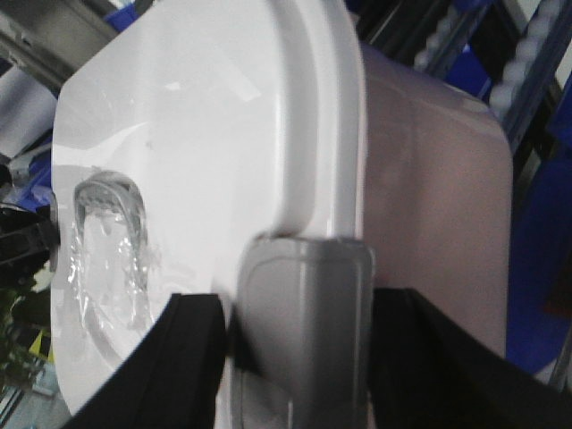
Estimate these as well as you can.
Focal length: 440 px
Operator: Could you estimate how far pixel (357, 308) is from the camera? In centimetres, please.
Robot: 9.2 cm
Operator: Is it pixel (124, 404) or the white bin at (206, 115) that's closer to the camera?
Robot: pixel (124, 404)
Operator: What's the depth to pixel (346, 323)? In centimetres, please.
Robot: 9.2 cm
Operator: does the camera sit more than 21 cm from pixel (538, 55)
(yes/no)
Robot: yes
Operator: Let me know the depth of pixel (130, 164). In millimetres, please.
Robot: 176 mm
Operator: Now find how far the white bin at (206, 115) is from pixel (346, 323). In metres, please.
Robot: 0.075 m
